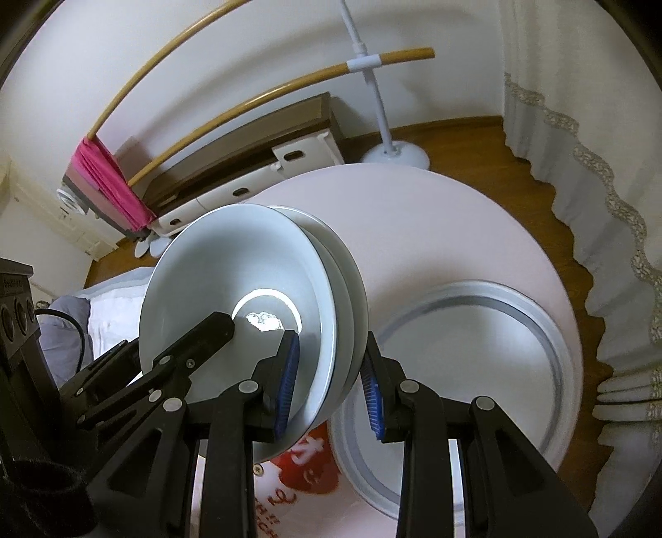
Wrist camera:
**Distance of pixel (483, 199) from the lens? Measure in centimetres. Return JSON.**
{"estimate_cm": 24.5}

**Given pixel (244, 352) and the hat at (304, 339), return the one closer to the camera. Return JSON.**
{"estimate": null}

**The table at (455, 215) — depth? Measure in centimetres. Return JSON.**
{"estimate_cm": 25.2}

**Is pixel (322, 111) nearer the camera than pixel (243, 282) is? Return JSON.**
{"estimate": false}

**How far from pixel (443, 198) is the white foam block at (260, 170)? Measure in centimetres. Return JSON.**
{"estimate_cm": null}

